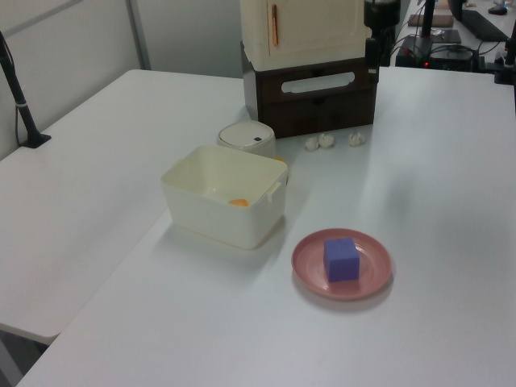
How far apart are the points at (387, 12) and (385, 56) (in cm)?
14.6
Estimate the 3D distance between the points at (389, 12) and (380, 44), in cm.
6.8
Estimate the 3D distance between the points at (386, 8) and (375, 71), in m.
0.129
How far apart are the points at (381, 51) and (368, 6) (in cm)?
9.5
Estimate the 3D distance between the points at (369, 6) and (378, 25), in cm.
4.2
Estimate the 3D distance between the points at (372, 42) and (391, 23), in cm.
5.6
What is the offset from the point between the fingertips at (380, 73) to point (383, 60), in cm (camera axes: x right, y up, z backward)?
1.3, 3.6, -2.4
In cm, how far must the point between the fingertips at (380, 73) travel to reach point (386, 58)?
4.7
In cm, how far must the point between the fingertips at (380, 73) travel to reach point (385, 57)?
4.8
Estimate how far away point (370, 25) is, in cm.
103.2
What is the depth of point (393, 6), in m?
1.003
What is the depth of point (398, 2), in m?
1.020
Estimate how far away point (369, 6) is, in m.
1.021
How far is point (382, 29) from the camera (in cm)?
102.5
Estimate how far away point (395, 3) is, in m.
1.014
